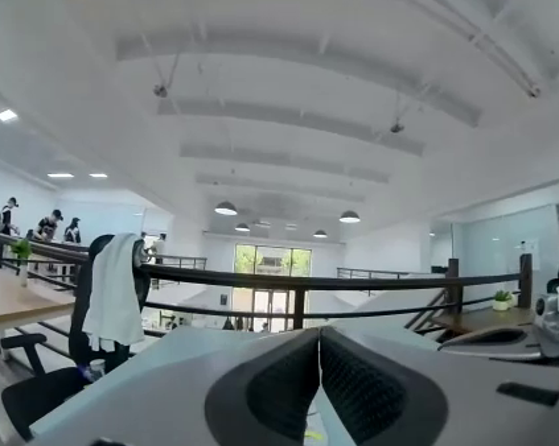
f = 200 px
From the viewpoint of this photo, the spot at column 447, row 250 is 14 ft away.
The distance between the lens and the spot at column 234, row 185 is 20 ft.
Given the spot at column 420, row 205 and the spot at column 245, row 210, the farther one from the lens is the spot at column 245, row 210.
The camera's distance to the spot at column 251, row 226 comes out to 24 ft.
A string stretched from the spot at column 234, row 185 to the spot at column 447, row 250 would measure 21 ft.
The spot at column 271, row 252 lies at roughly 24 ft from the camera.
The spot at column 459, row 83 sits 6 ft from the camera.
